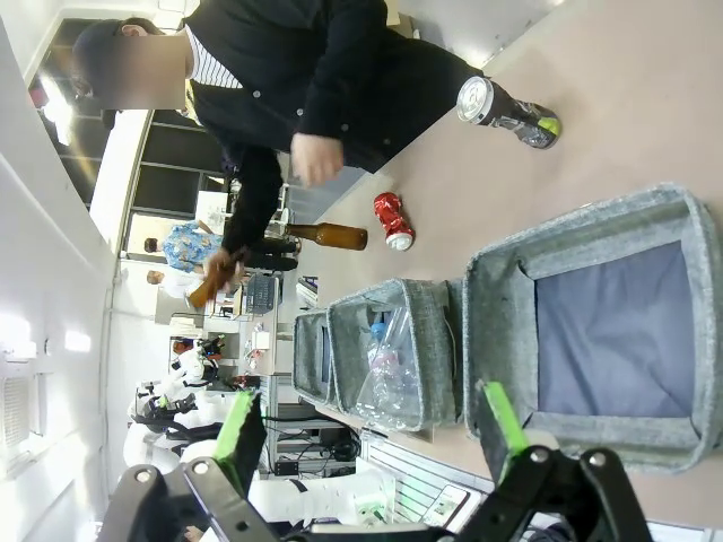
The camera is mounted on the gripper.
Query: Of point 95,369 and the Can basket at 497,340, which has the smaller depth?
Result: the Can basket at 497,340
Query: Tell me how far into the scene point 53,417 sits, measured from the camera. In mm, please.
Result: 2722 millimetres
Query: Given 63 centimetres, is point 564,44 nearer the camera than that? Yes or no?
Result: yes
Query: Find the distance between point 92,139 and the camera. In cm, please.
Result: 452.9 centimetres
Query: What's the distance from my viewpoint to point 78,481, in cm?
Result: 307.8 centimetres
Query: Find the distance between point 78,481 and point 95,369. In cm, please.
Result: 144.4 centimetres
